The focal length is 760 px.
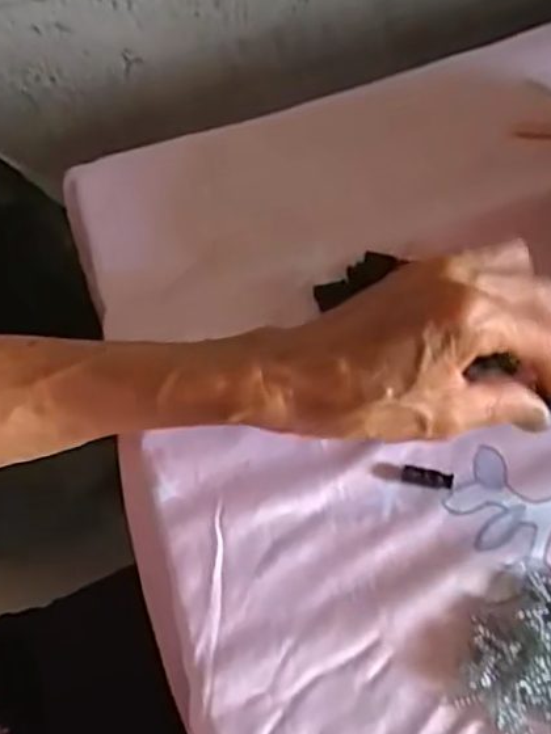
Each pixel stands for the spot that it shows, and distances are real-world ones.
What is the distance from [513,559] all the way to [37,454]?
237mm

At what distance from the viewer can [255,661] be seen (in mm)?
337

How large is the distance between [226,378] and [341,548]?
4.20 inches

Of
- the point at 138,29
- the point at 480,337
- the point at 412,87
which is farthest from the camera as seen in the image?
the point at 138,29

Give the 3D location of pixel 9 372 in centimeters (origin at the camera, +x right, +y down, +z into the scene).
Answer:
(-12.5, 0.3, 35.1)

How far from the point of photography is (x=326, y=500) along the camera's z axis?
0.38 meters

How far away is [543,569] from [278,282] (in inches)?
8.22

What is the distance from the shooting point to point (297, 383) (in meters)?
0.32

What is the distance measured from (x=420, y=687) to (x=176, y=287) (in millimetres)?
249

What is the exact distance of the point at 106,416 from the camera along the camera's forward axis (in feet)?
1.16

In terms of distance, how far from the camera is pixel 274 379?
0.32 m

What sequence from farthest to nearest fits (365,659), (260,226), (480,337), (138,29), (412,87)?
1. (138,29)
2. (412,87)
3. (260,226)
4. (365,659)
5. (480,337)

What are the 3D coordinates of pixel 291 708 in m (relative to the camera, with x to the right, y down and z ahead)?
(0.007, 0.149, 0.328)

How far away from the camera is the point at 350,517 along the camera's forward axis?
37.2cm

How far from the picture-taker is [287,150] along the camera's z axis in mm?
500

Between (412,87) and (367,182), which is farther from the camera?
(412,87)

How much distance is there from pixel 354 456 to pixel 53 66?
53.9 centimetres

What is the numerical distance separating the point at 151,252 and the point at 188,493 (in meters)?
0.16

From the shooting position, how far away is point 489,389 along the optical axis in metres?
0.33

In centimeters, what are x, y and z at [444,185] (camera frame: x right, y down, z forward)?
(10.3, -11.2, 47.4)

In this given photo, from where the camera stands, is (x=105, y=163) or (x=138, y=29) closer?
(x=105, y=163)

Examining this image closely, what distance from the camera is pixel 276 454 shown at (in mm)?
388
